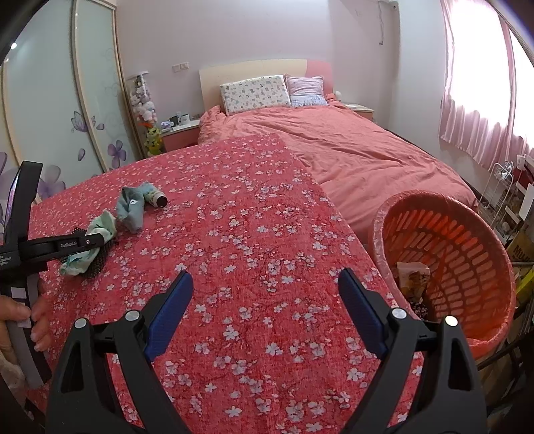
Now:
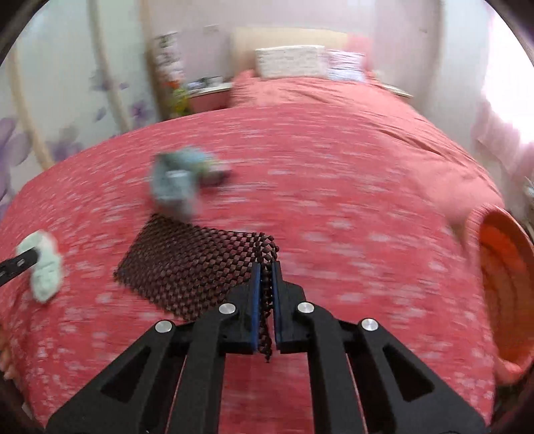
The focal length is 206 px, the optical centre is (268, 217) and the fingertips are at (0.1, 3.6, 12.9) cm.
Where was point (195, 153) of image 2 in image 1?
[148, 186]
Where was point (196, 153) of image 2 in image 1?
[148, 186]
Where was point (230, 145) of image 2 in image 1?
[174, 179]
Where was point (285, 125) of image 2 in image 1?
[217, 158]
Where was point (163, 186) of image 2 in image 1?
[123, 210]
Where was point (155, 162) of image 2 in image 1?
[120, 195]
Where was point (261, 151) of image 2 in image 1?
[194, 181]
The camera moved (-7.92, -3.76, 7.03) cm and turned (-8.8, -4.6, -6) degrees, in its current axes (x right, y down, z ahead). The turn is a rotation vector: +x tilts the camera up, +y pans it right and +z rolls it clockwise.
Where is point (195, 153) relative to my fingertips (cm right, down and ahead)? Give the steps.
In image 1: (148, 186)
Lens distortion: too large to triangulate
Depth ≈ 21.0 cm
Right of the camera ≈ -8.0 cm
Down from the camera ≈ -7.1 cm
Offset = (right, down, depth) - fingertips = (-8.0, -7.1, 21.0) - (0.1, 3.6, 12.9) = (-8.1, -10.7, 8.1) cm
Would closing now pinch that exact spot? no
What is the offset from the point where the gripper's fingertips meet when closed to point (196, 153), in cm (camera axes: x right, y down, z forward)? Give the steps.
In image 1: (148, 186)
Lens distortion: too large to triangulate
Depth ≈ 21.1 cm
Right of the camera ≈ -8.0 cm
Down from the camera ≈ -7.1 cm
Offset = (right, down, depth) - fingertips = (-8.0, -7.1, 21.1) - (0.1, 3.6, 12.9) = (-8.1, -10.7, 8.2) cm
Would closing now pinch that exact spot? no
